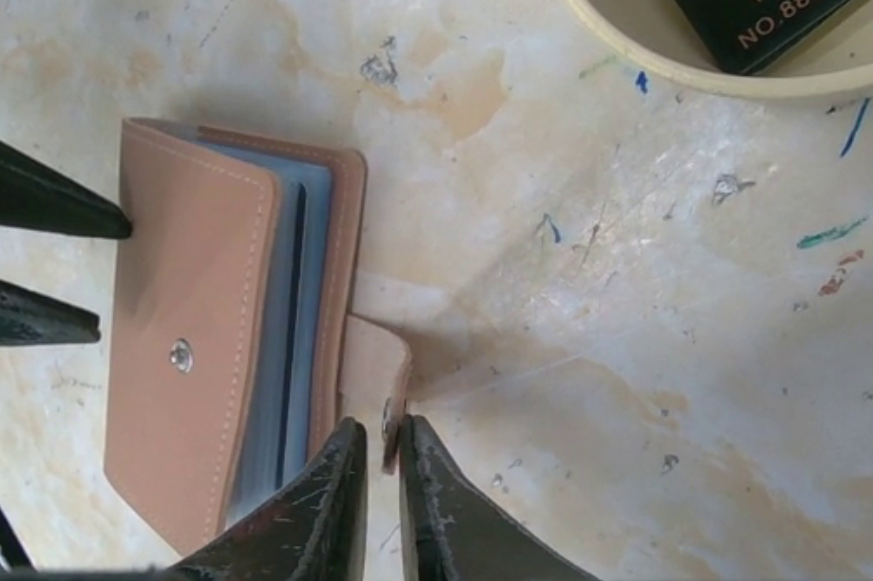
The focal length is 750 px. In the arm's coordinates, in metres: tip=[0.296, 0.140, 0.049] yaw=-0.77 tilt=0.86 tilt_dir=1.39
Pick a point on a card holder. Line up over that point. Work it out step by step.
Card holder: at (200, 198)
Spot straight below the gripper: (468, 392)
Error right in the picture ≈ -0.058 m
Error up in the picture ≈ 0.045 m
Picture right, in the arm's axes = (cos(yaw), sin(yaw)) = (cos(-0.77), sin(-0.77)) = (0.718, -0.696)
Picture up, in the arm's axes = (-sin(yaw), cos(yaw)) = (0.696, 0.718)
Move = error right × picture right + error up × picture up = -0.058 × (0.718, -0.696) + 0.045 × (0.696, 0.718) = (-0.010, 0.073) m
Target = tip + move = (0.296, 0.140) + (-0.010, 0.073) = (0.286, 0.213) m
Distance to move = √((-0.010)² + 0.073²) = 0.074 m
Lined up before moving (within 0.02 m)? 0.074 ≥ 0.02, so no
